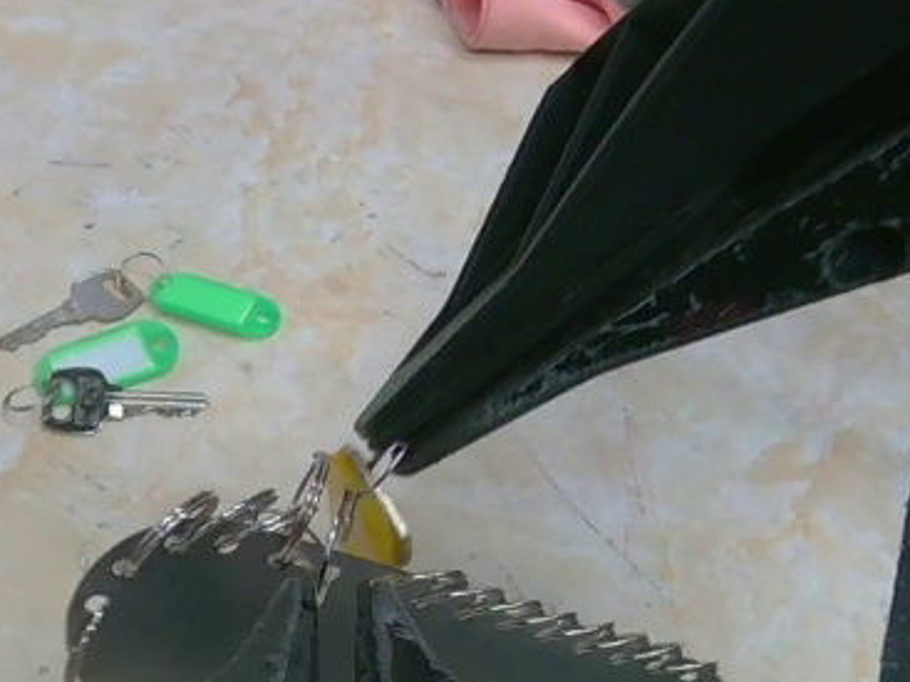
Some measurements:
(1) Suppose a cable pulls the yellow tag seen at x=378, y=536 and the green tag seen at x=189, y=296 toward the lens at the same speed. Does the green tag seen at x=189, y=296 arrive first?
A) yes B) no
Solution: B)
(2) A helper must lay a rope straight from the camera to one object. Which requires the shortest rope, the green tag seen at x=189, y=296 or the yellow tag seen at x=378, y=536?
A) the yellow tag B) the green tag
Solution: A)
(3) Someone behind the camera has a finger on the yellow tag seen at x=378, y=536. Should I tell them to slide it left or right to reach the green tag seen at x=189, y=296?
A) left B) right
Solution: A)
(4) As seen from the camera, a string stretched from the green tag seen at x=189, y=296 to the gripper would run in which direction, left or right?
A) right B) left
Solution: A)
